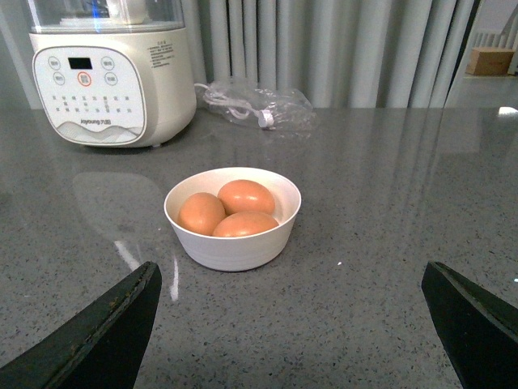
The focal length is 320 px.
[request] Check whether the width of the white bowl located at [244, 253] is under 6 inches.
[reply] yes
